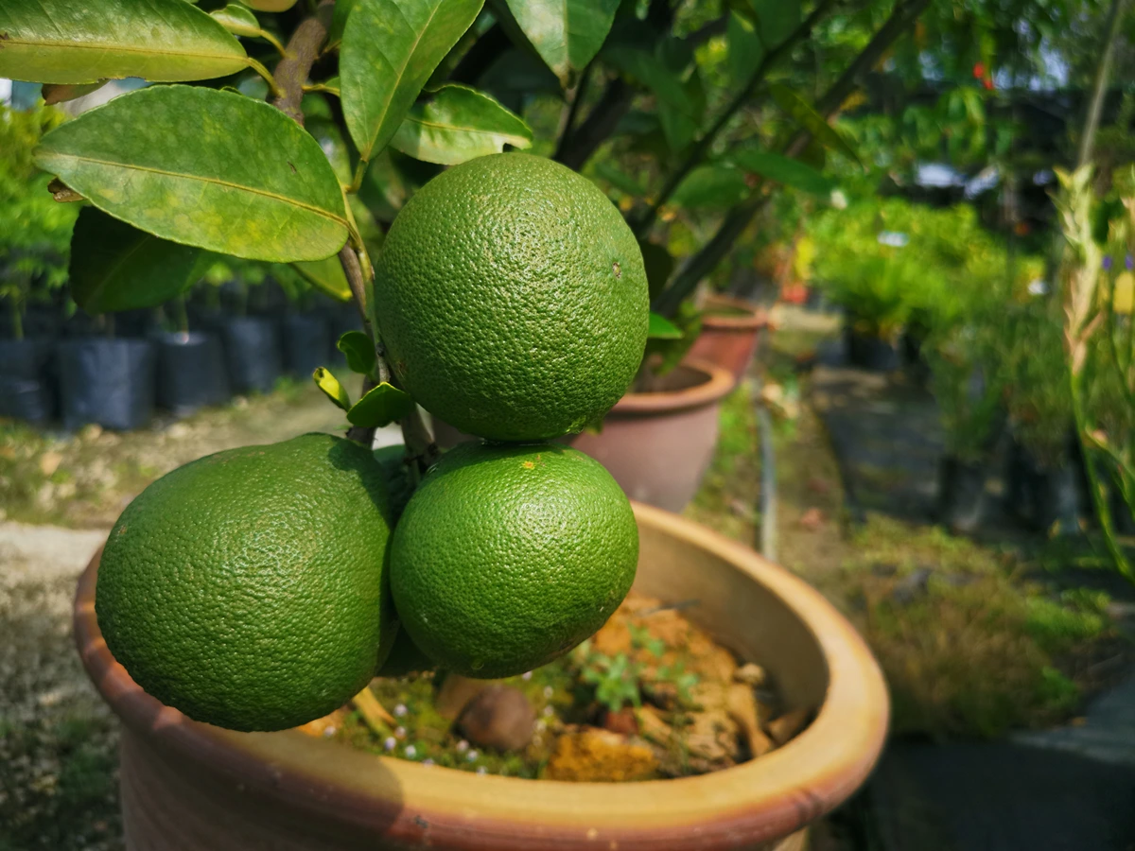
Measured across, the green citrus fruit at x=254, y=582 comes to 8.1 cm.
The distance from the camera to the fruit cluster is 27.3 cm.
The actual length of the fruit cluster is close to 16.9 cm.
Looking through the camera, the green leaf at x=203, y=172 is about 25.8 cm away.
